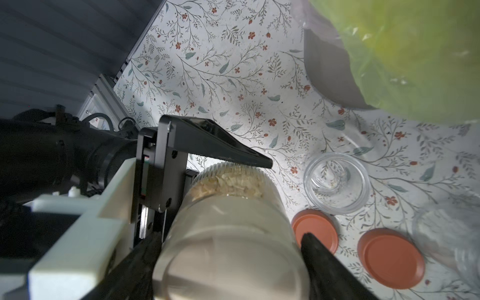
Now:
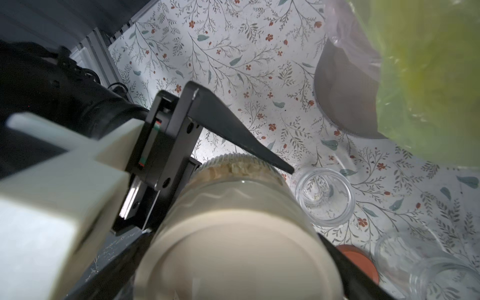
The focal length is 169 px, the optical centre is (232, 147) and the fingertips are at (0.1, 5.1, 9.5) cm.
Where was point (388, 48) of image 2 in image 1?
[341, 20]
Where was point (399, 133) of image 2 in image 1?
[388, 101]
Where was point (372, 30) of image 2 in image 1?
[322, 6]
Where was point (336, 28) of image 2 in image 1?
[302, 10]
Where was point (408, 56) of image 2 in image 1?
[363, 23]
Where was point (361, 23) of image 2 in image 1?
[311, 1]
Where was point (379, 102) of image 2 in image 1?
[354, 74]
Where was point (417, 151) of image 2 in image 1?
[413, 116]
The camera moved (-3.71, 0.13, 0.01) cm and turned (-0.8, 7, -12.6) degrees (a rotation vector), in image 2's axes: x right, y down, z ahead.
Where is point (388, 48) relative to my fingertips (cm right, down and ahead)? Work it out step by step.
Match in image 1: (341, 20)
Lens distortion: small
Without the rotation = (341, 20) rotated by (0.8, -7, 12.6) degrees = (338, 49)
Disparity in x = 338 − 388 = -50 px
Pixels from centre = 338 − 232 = 106 px
Depth = (focal length × move right − pixels from centre × move ahead) / disparity = (169 × (-3.71) − 106 × 0.01) / (-50) = (-626.99 − 1.06) / (-50) = -628.05 / (-50) = 12.6 cm
Right of the camera ≈ 11.7 cm
Down from the camera ≈ -6.9 cm
Offset = (right, down, depth) − fingertips = (11.7, -6.9, 12.6) − (0.1, 5.1, 9.5) = (11.6, -12.0, 3.1) cm
Between the fingers? no
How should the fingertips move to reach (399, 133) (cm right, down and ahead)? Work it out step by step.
Match in image 1: (388, 101)
Lens distortion: small
Without the rotation = (388, 101) rotated by (0.8, -7, 12.6) degrees = (360, 133)
Disparity in x = 360 − 399 = -39 px
Pixels from centre = 360 − 232 = 128 px
Depth = (focal length × move right − pixels from centre × move ahead) / disparity = (169 × (-3.71) − 128 × 0.01) / (-39) = (-626.99 − 1.28) / (-39) = -628.27 / (-39) = 16.1 cm
Right of the camera ≈ 16.1 cm
Down from the camera ≈ -1.2 cm
Offset = (right, down, depth) − fingertips = (16.1, -1.2, 16.1) − (0.1, 5.1, 9.5) = (16.0, -6.3, 6.6) cm
Between the fingers? no
